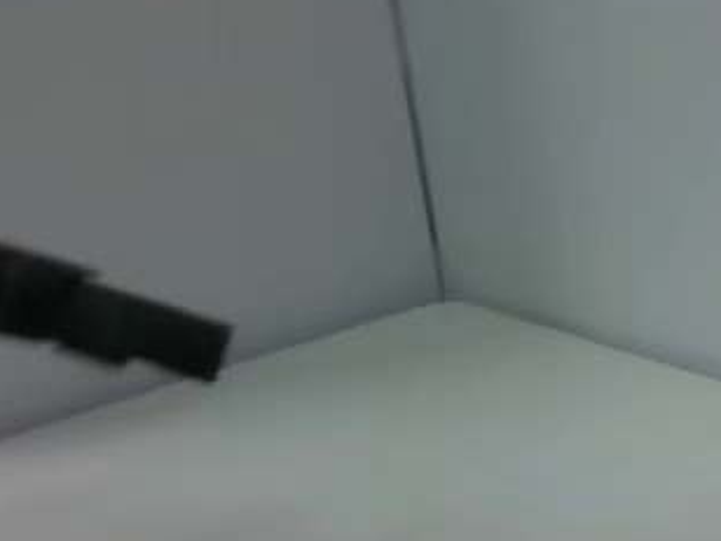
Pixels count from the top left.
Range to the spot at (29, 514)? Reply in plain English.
Depth: 75.9 centimeters.
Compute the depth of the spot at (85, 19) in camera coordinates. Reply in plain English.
About 89.3 centimeters from the camera.
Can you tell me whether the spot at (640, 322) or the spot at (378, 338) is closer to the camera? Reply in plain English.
The spot at (640, 322) is nearer the lens.
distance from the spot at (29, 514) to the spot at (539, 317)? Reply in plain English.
Estimated: 34.4 centimeters.
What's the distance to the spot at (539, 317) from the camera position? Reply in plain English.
It's about 91.8 centimeters away.
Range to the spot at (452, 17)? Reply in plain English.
The depth is 91.0 centimeters.
